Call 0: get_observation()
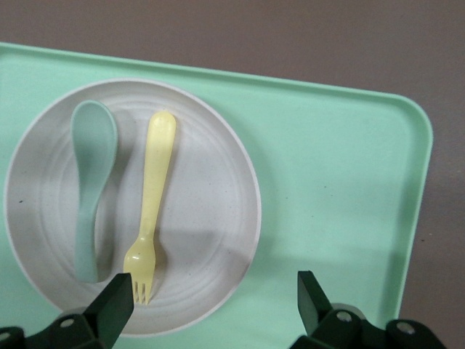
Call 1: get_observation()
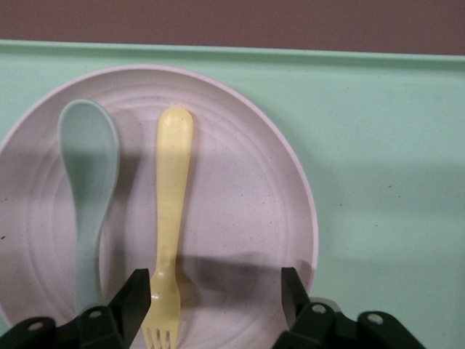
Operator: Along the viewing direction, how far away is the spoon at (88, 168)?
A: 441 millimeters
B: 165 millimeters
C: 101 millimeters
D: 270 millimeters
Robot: B
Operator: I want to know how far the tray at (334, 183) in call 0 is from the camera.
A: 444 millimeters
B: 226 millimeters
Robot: B
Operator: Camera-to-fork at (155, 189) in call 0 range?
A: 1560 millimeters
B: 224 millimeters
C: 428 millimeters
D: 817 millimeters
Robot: B
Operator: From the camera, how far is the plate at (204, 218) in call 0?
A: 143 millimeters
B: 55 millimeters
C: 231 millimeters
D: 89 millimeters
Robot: C
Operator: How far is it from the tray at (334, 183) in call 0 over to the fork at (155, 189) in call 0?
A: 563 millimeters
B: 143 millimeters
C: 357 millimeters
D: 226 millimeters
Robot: B
